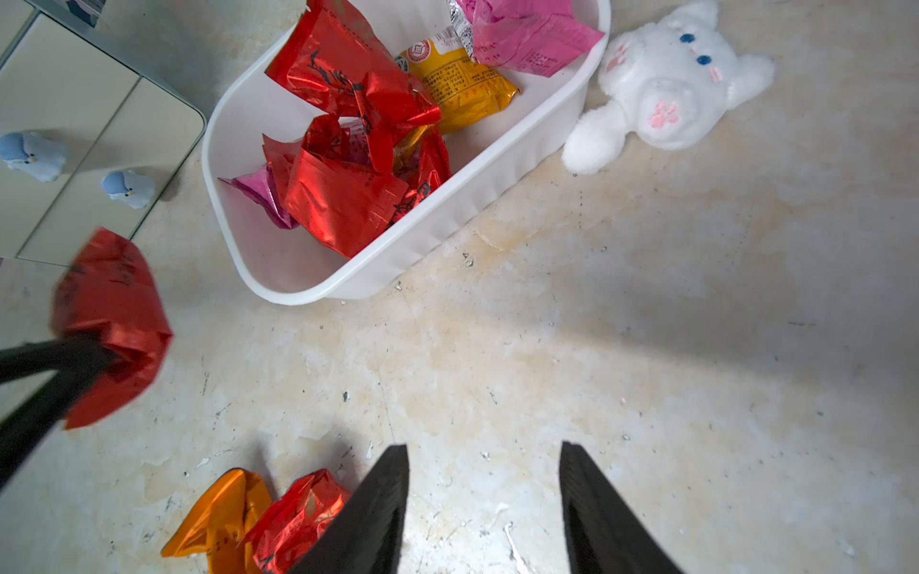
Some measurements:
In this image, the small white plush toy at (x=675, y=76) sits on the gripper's right.
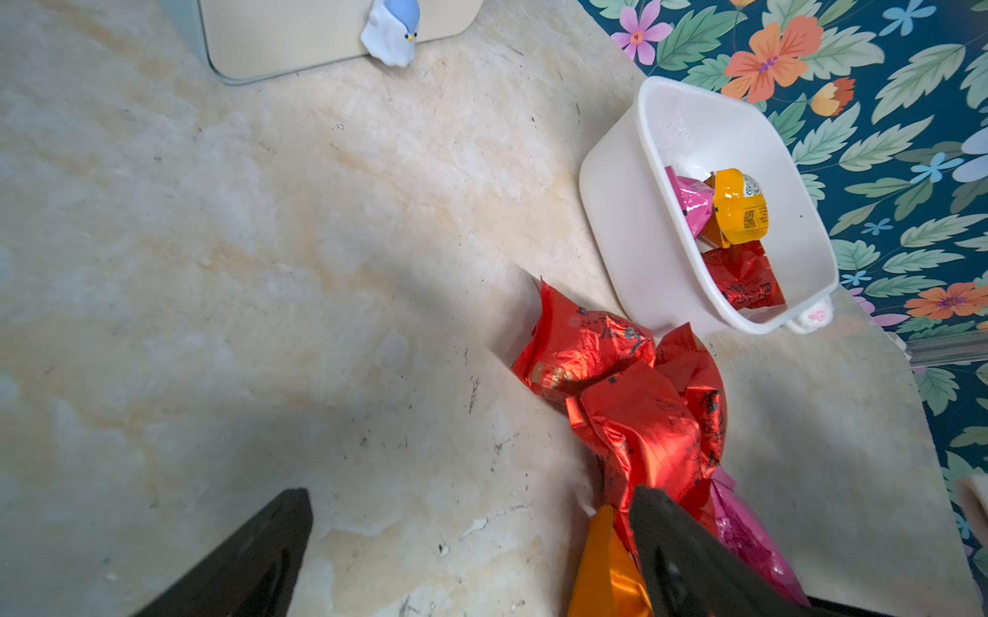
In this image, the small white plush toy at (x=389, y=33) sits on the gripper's left.
